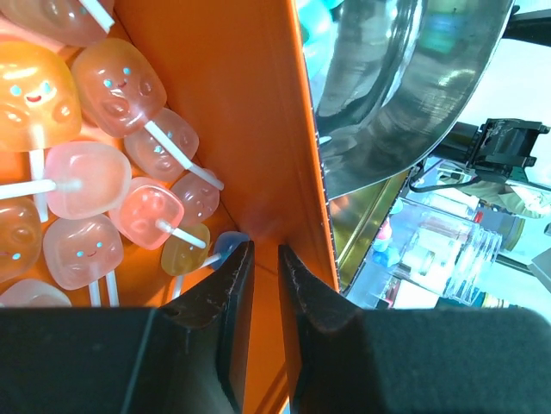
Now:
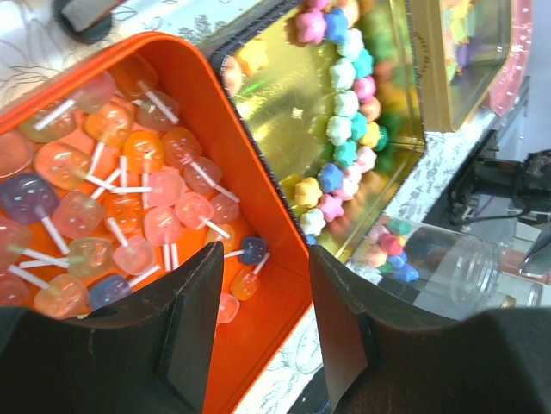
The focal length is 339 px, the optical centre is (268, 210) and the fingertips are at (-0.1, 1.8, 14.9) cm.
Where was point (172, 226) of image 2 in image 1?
[107, 247]
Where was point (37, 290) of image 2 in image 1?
out of view
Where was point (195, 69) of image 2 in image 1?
out of view
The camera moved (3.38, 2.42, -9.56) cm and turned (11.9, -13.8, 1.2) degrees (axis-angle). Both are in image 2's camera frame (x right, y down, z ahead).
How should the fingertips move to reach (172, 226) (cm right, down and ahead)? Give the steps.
Same point in image 1: (107, 247)
Lens distortion: small
Without the rotation = (107, 247) rotated by (-11.9, 13.8, -1.2) degrees = (195, 318)
Disparity in y = 318 - 226 = 92 px
Pixels from centre = 318 - 210 = 108 px
Depth = (focal length × move down - pixels from centre × move ahead) / disparity = (339 × 2.42 - 108 × (-9.56)) / 92 = (820.38 - (-1032.48)) / 92 = 1852.86 / 92 = 20.1 cm
Right of the camera = (x - centre x) × depth / focal length = (172 - 268) × 20.1 / 339 = -5.7 cm
Down from the camera = (y - centre y) × depth / focal length = (226 - 210) × 20.1 / 339 = 0.9 cm
From the fingertips = (right, down, depth) - fingertips = (-5.7, 0.9, 20.1) - (-0.1, 1.8, 14.9) = (-5.6, -0.9, 5.2) cm
Would closing now pinch that exact spot? no
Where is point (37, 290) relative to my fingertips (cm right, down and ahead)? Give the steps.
Same point in image 1: out of view, so can't triangulate
Depth by eye ≈ 16.2 cm
Right of the camera ≈ -11.2 cm
Down from the camera ≈ 3.9 cm
From the fingertips = (right, down, depth) - fingertips = (-11.2, 3.9, 16.2) - (-0.1, 1.8, 14.9) = (-11.1, 2.1, 1.3) cm
Would closing now pinch that exact spot? no
